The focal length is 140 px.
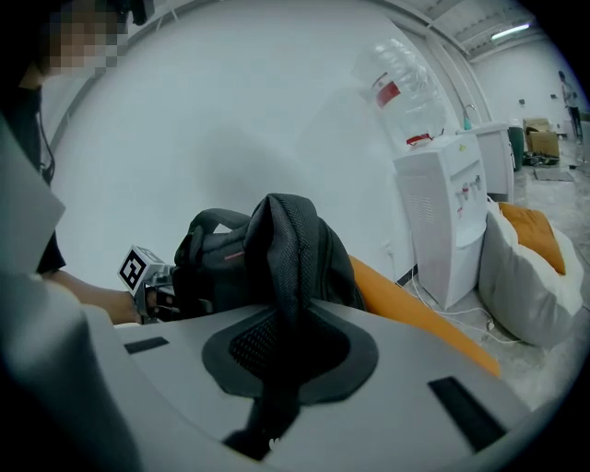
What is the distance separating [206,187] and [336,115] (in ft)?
2.232

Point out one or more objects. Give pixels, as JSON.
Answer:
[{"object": "orange cushion", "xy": [533, 235]}, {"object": "white water dispenser", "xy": [442, 212]}]

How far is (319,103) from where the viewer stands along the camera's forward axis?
0.513m

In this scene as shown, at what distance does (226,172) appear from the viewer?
529mm

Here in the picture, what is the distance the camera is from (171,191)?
0.502 meters

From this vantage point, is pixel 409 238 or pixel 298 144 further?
pixel 409 238

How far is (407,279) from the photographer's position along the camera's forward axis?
791 millimetres

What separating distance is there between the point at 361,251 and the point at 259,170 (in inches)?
24.92

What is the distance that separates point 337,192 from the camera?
24.01 inches

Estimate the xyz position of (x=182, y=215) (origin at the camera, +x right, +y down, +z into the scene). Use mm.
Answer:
(-518, -80, 531)

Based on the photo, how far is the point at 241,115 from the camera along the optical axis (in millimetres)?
484

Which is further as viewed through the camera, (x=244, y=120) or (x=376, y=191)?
(x=376, y=191)

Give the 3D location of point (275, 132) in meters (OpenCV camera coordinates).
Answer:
(-0.087, -0.433, 0.521)

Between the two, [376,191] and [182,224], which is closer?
[182,224]

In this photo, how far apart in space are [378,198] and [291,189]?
447mm

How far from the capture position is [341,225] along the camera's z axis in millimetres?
644

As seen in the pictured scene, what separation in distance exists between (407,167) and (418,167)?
0.244ft

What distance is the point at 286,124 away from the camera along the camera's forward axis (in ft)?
1.705
